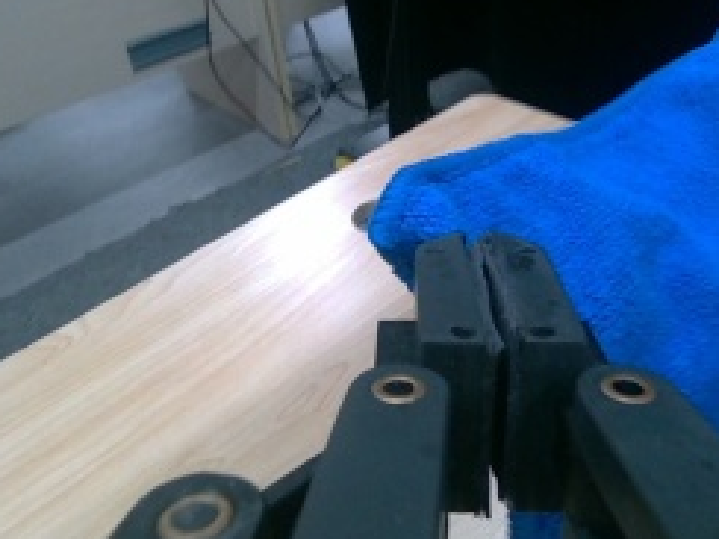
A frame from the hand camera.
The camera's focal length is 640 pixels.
Along the viewing direction, how far away is the point at <119, 148>? Measure in centimetres. 190 centimeters
Along the viewing direction, how far away is the point at <75, 63>? Measure in centimetres. 142 centimeters
Along the viewing direction, how far away is the point at <419, 48>? Measure in centimetres. 164 centimeters
Along the viewing direction, how far away is the point at <304, 107>? Measure in centimetres. 197 centimeters
Along the viewing direction, how far away is the point at <293, 493>? Measure in centimetres. 7 centimeters
Along the viewing direction, how far away is the point at <458, 69>? Measure in centimetres. 179 centimeters
For this image, determine the depth of the point at <151, 334>. Measure in centimetres. 48 centimeters
